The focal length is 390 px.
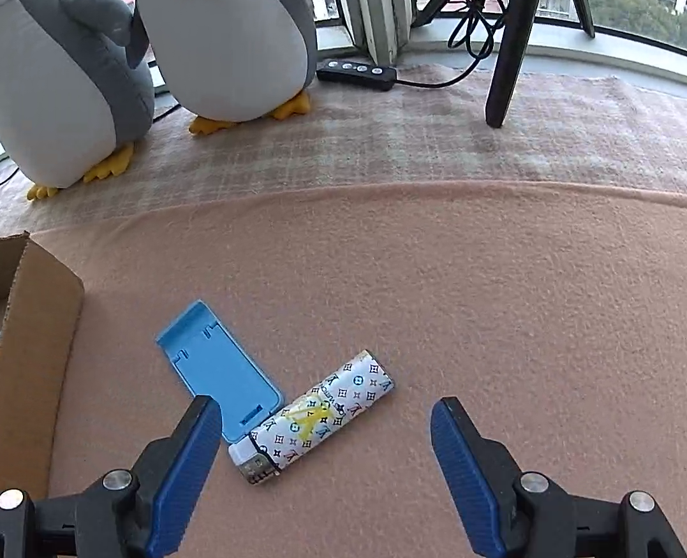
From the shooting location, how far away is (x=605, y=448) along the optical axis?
0.467ft

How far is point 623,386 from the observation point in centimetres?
15.4

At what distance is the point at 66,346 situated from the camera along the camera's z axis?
20.8 centimetres

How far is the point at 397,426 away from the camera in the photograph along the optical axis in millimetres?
167

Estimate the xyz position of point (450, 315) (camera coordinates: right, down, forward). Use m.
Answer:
(0.053, 0.018, 0.189)

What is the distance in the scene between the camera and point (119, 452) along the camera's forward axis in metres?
0.18

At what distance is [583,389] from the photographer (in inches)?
6.24

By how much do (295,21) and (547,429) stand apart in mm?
290

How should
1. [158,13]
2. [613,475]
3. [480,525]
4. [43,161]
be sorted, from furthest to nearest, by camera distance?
[43,161] → [158,13] → [613,475] → [480,525]

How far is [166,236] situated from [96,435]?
13.8cm

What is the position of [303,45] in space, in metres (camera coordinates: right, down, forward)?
(-0.027, -0.170, 0.249)

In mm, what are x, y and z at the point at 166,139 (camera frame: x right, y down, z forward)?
(-157, -127, 312)

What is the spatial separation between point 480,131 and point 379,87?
0.305 feet

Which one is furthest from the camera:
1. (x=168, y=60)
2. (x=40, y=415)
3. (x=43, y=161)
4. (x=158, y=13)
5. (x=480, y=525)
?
(x=43, y=161)

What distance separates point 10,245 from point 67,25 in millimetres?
178

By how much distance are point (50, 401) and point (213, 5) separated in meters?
0.27

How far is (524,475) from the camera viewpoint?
7.3 centimetres

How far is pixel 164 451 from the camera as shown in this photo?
79 millimetres

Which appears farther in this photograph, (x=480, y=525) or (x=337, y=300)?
(x=337, y=300)

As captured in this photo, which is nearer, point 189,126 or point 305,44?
point 305,44

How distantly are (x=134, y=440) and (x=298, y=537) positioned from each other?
0.341ft

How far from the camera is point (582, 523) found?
0.06 m

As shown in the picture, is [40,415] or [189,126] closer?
[40,415]
